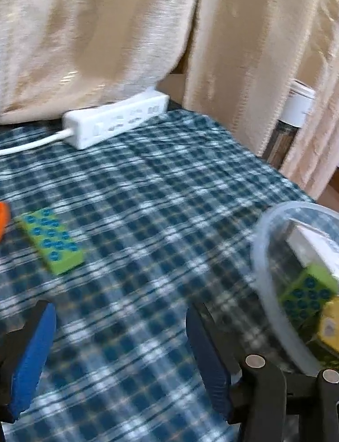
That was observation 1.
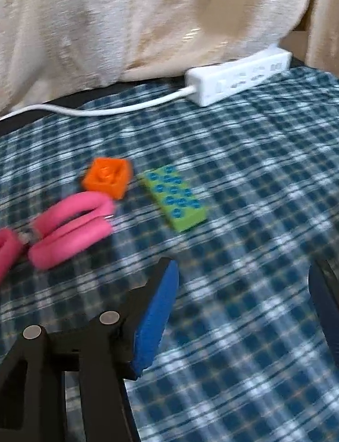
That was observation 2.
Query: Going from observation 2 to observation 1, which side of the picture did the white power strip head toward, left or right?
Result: left
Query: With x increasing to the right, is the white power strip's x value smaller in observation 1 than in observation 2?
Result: yes
